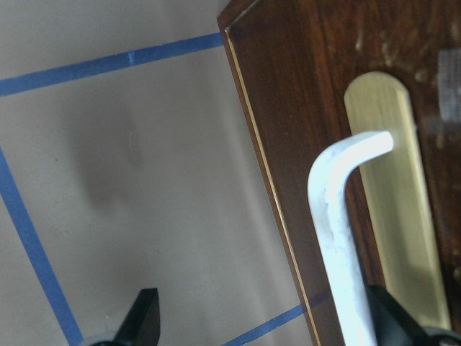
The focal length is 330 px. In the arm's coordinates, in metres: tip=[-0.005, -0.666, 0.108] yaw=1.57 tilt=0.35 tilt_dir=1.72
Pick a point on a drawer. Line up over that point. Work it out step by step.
Drawer: at (294, 145)
Spot straight below the gripper: (200, 238)
Error right in the picture ≈ 0.041 m
Error up in the picture ≈ 0.072 m
Picture right, in the arm's axes = (cos(yaw), sin(yaw)) = (cos(1.57), sin(1.57)) = (0.001, 1.000)
Picture up, in the arm's axes = (-sin(yaw), cos(yaw)) = (-1.000, 0.001)
Move = error right × picture right + error up × picture up = 0.041 × (0.001, 1.000) + 0.072 × (-1.000, 0.001) = (-0.072, 0.041) m
New position = tip + move = (-0.005, -0.666) + (-0.072, 0.041) = (-0.077, -0.625) m
Length of the move = √((-0.072)² + 0.041²) = 0.083 m
Lined up before moving (within 0.02 m)? 0.083 ≥ 0.02, so no
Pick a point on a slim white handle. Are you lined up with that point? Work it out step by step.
Slim white handle: at (338, 237)
Spot straight below the gripper: (200, 238)
Error right in the picture ≈ 0.015 m
Error up in the picture ≈ 0.036 m
Picture right, in the arm's axes = (cos(yaw), sin(yaw)) = (cos(1.57), sin(1.57)) = (0.001, 1.000)
Picture up, in the arm's axes = (-sin(yaw), cos(yaw)) = (-1.000, 0.001)
Move = error right × picture right + error up × picture up = 0.015 × (0.001, 1.000) + 0.036 × (-1.000, 0.001) = (-0.036, 0.015) m
New position = tip + move = (-0.005, -0.666) + (-0.036, 0.015) = (-0.041, -0.651) m
Length of the move = √((-0.036)² + 0.015²) = 0.039 m
Lined up (within 0.02 m)? 0.039 ≥ 0.02, so no
